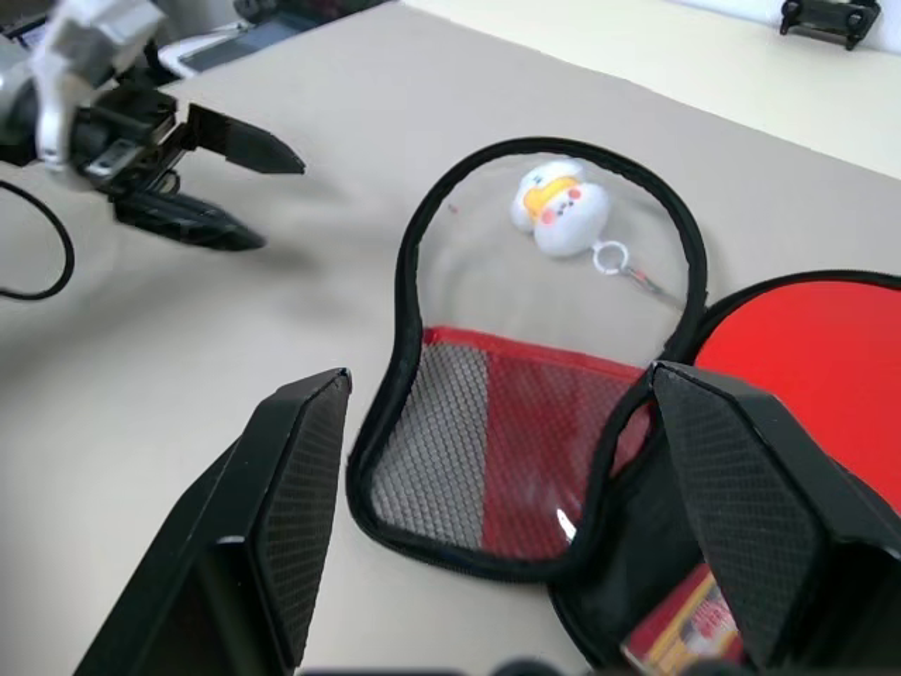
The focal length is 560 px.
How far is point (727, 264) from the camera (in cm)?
33.6
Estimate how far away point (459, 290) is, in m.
0.34
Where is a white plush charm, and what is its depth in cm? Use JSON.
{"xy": [565, 210], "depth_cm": 34.2}
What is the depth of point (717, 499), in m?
0.08
